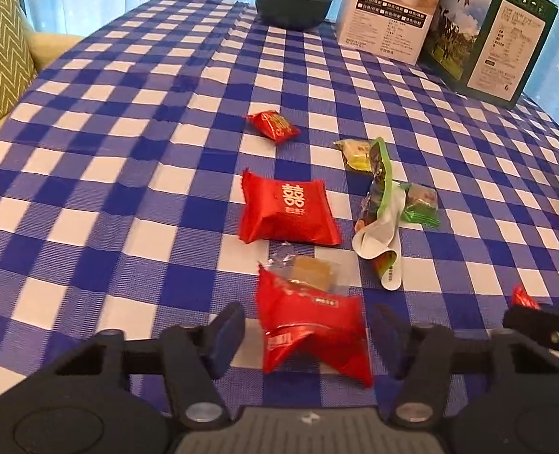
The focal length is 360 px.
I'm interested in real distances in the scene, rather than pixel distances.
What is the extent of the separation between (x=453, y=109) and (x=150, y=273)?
0.415 meters

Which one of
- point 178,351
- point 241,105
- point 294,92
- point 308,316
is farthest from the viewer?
point 294,92

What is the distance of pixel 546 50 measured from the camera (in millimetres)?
642

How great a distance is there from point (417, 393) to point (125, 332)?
0.477 ft

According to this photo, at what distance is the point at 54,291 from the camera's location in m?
0.167

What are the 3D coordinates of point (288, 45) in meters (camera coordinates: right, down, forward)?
(0.009, -0.253, 0.459)

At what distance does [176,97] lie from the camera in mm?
314

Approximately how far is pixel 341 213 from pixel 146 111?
19.0 cm

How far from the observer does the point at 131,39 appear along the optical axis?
15.67 inches

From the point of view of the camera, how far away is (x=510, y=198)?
0.306 metres

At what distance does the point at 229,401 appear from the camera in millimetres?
150

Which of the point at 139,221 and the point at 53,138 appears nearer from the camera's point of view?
the point at 139,221

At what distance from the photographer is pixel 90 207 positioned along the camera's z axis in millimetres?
210

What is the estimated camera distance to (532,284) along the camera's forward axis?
23.1cm

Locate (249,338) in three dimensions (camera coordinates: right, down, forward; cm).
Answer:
(-1.6, 5.6, 17.4)

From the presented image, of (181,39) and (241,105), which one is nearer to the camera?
(241,105)

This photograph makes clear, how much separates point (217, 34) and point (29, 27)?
3.107 ft

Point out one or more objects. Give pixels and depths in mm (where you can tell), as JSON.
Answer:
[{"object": "yellow-green candy", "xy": [358, 153], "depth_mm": 285}, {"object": "clear-wrapped brown sweet", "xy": [315, 271]}, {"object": "green box", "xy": [493, 38], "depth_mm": 397}, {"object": "small red candy", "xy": [274, 124], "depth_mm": 284}, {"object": "red pillow packet", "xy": [288, 214], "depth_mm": 206}, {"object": "crumpled red snack packet", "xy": [315, 327], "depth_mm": 152}]
